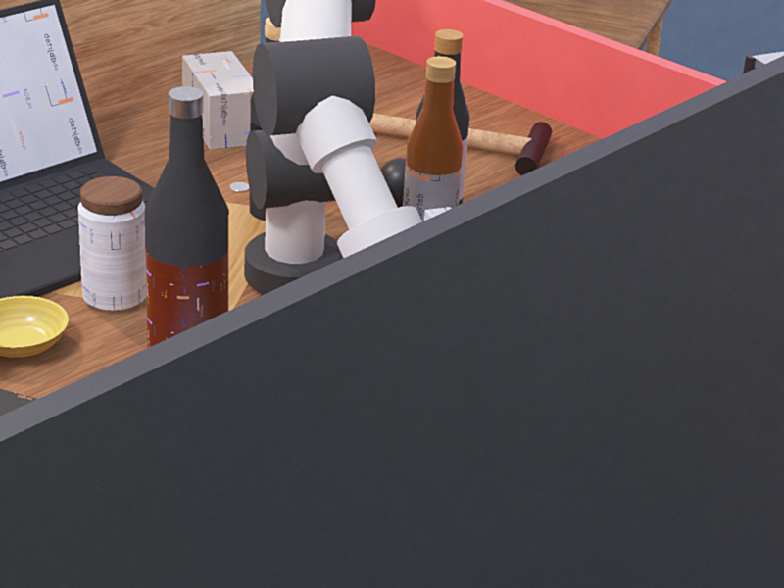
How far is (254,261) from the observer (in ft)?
5.615

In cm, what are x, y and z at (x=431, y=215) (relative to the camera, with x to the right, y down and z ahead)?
(4.1, -8.2, 170.4)

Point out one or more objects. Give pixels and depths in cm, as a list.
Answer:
- jar (113, 243): 162.7 cm

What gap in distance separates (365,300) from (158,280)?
1.430ft

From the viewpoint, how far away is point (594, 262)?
1.297m

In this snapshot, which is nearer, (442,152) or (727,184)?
(727,184)

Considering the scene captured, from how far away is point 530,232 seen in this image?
1210 millimetres

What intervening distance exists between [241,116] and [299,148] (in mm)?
394

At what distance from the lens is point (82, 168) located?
1.926 metres

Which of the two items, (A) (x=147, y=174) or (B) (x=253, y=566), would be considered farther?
(A) (x=147, y=174)

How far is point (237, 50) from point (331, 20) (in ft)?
3.553

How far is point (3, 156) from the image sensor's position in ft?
6.130

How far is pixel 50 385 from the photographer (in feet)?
5.096

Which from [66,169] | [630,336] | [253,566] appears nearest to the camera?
[253,566]

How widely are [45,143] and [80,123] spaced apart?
0.053 metres

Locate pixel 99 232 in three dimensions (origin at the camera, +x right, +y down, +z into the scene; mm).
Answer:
(-290, -61, 1622)

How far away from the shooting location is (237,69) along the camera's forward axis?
80.88 inches

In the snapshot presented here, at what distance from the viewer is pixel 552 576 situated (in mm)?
1461
